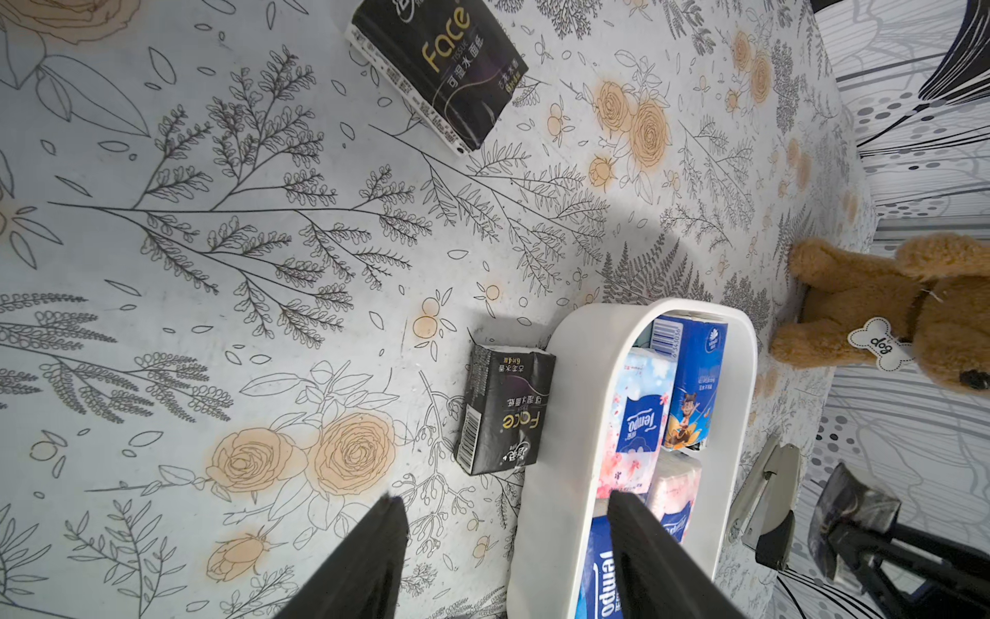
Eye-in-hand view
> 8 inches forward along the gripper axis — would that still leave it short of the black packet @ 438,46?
No
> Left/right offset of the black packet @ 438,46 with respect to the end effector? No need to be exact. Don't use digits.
Left: one inch
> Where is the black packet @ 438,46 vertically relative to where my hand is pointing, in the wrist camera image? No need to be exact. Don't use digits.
Up: four inches
